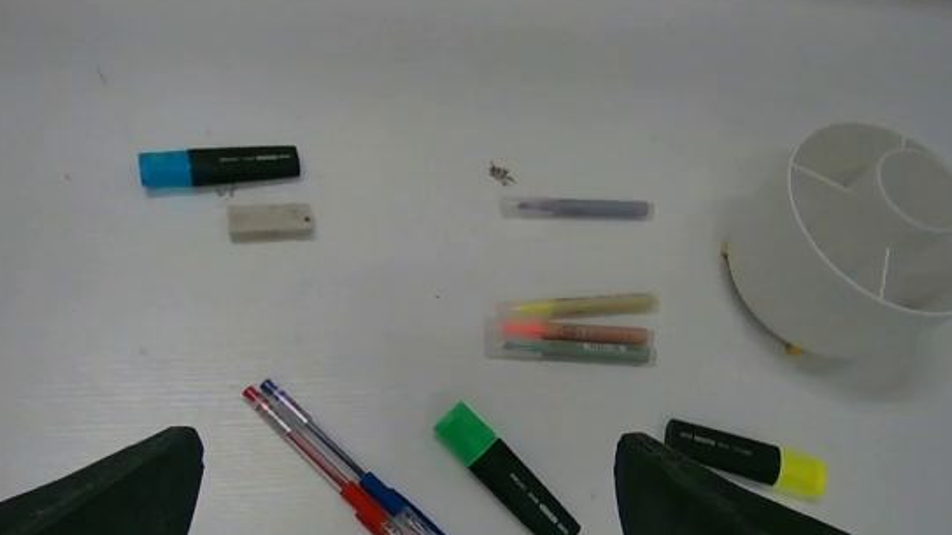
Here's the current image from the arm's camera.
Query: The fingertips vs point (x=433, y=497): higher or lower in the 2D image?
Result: Higher.
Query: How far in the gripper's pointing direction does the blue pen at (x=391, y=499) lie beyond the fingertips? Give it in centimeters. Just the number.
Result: 11.0
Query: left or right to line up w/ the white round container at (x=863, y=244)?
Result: right
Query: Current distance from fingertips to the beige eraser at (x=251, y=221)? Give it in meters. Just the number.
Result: 0.338
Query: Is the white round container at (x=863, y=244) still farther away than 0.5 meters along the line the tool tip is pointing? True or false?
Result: False.
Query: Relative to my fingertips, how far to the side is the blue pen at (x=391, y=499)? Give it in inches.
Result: 0.7 left
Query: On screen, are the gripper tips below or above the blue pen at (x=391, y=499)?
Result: Above.
